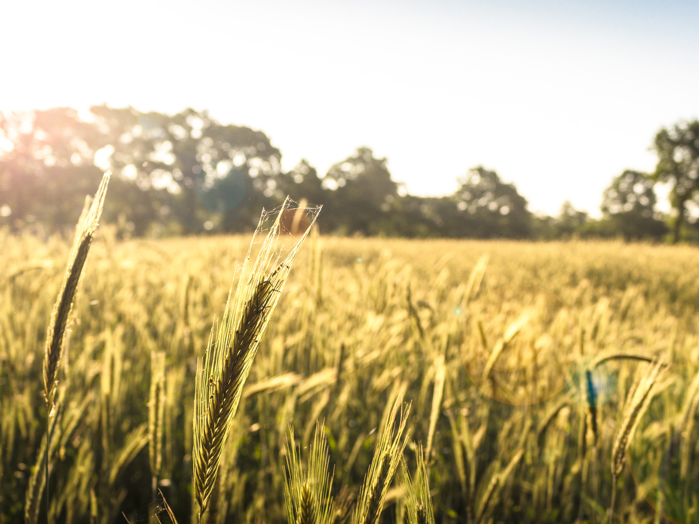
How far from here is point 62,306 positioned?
1.35 feet

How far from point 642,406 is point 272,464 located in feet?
2.93

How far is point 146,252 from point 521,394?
315 centimetres

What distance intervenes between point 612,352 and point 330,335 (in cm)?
98

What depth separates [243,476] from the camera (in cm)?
99

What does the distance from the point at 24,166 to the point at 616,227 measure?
144 feet

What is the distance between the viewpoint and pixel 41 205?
19322 millimetres

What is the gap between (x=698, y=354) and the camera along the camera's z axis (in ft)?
4.72

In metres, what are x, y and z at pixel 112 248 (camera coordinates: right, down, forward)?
(-1.42, -0.08, 2.44)

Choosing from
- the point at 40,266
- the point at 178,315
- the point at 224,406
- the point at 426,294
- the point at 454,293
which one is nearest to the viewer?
the point at 224,406

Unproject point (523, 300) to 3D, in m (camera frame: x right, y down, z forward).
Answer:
(1.65, 0.36, 3.70)

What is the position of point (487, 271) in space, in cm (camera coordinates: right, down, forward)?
(192, 13, 542)

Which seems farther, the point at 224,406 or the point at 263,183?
the point at 263,183

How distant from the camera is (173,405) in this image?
3.51 ft

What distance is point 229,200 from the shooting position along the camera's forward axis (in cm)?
1894

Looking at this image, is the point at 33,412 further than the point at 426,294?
No

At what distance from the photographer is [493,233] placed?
3166 cm

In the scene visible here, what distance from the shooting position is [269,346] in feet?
5.61

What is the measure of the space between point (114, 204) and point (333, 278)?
20.5 meters

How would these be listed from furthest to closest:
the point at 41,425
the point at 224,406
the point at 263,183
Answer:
the point at 263,183, the point at 41,425, the point at 224,406

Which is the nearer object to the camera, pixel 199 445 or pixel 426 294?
pixel 199 445

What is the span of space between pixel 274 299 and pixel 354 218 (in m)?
24.2

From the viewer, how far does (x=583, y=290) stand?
4.23m
